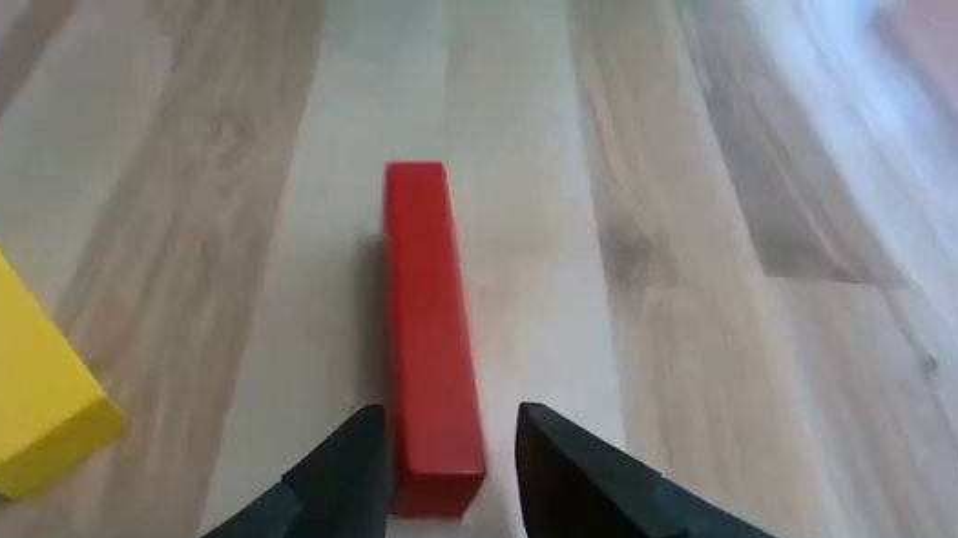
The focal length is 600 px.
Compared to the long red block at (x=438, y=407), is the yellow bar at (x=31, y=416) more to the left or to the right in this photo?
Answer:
left
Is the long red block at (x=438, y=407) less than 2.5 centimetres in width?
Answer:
yep
